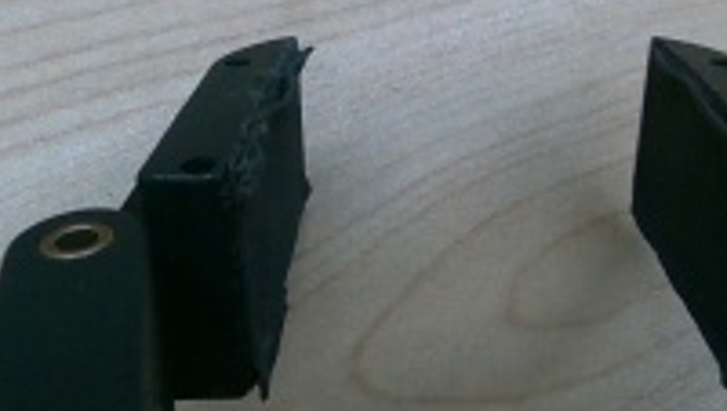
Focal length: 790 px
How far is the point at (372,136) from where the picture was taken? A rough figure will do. 113 mm
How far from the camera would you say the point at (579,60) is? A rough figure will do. 118 mm
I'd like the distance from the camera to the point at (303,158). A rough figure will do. 109 mm
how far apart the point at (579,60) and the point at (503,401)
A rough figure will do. 52 mm
